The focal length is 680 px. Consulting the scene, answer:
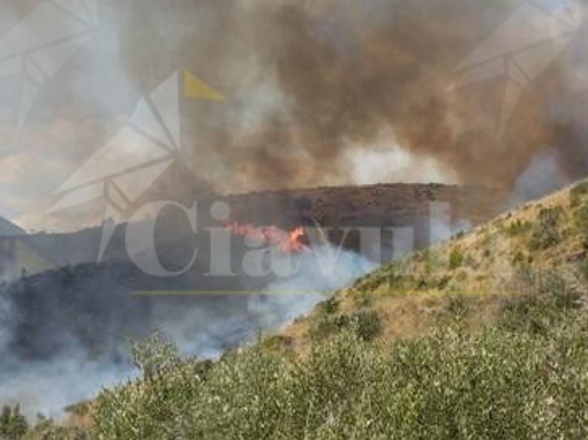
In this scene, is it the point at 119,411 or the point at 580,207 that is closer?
the point at 119,411

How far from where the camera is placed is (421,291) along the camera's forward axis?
116ft

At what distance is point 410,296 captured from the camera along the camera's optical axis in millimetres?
33870

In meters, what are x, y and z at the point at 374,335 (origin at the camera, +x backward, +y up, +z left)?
(-28.38, -4.77, -3.36)

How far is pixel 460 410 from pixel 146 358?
14.9 feet

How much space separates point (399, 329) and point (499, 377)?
20.5 metres

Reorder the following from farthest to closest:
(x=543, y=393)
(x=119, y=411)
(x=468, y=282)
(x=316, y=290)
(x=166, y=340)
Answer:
(x=316, y=290), (x=468, y=282), (x=166, y=340), (x=119, y=411), (x=543, y=393)

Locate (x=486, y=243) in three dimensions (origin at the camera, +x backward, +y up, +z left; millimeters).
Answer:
(-38401, -1304, -10892)

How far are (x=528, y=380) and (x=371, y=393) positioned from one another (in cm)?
193

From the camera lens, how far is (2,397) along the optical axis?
6972cm

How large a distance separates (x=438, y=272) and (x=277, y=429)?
30.9 m

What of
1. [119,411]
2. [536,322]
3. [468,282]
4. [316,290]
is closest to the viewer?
[119,411]

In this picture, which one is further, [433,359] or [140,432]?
[433,359]

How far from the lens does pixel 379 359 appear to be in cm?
1112

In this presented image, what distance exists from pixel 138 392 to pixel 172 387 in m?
0.46

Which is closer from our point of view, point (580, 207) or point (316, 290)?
point (580, 207)

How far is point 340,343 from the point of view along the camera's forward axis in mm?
11646

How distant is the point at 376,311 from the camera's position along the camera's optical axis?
105 ft

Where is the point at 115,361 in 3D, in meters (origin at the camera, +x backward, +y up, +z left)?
(-75.42, -15.46, 19.51)

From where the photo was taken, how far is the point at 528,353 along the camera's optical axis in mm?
9222

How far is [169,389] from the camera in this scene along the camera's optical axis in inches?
373

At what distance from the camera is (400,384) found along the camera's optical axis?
9.72 metres

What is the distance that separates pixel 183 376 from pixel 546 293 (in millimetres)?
19030
